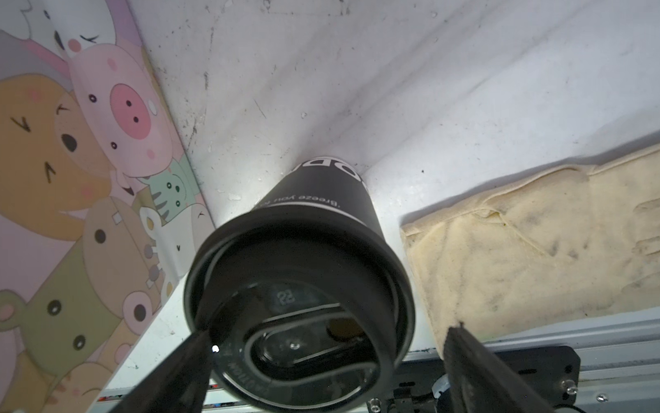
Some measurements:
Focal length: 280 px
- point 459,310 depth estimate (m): 0.24
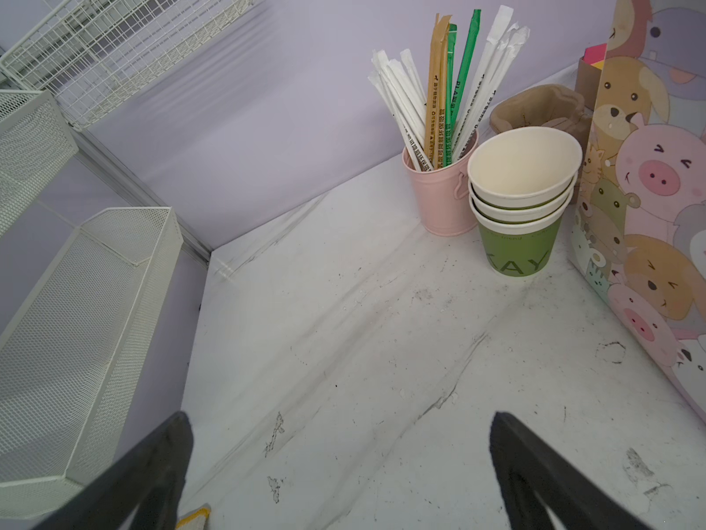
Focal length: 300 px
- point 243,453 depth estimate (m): 0.38
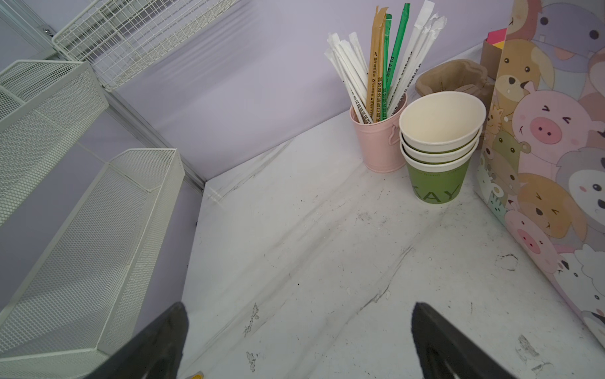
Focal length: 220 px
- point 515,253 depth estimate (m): 0.28
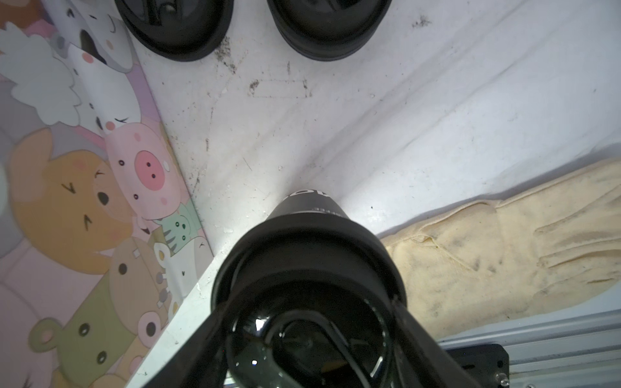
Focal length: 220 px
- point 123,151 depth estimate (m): 0.15
